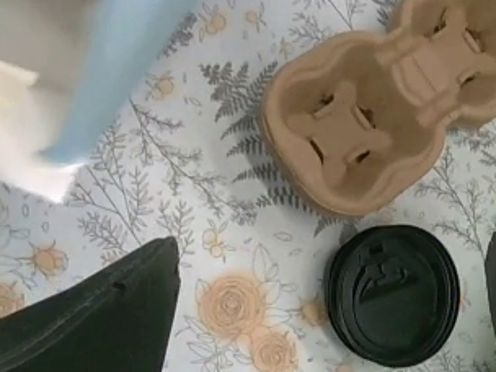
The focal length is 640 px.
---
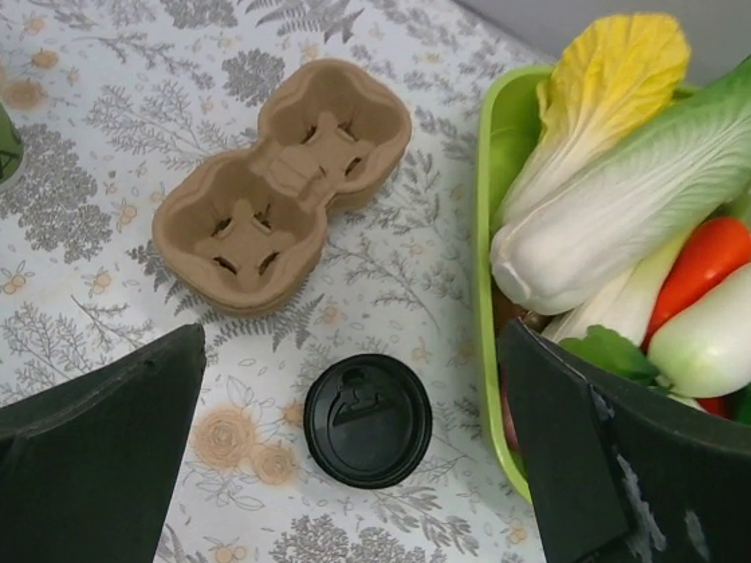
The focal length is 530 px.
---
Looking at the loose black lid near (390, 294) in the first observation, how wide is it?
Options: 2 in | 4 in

4 in

